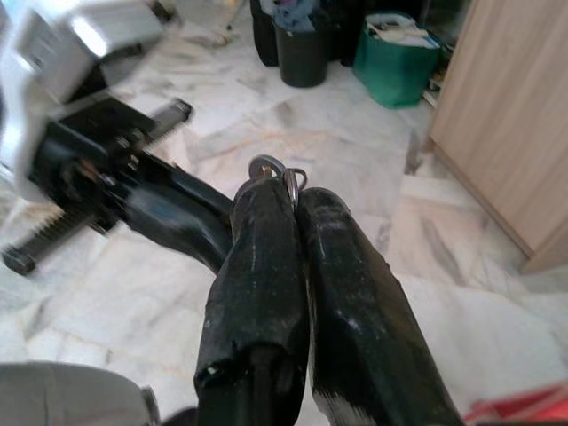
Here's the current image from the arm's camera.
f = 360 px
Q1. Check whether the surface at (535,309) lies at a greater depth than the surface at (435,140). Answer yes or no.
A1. No.

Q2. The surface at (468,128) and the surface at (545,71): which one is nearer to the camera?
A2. The surface at (545,71).

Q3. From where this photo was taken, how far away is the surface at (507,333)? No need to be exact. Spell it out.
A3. Ninety-three centimetres.

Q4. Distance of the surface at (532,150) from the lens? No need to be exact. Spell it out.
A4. Ninety-two centimetres.

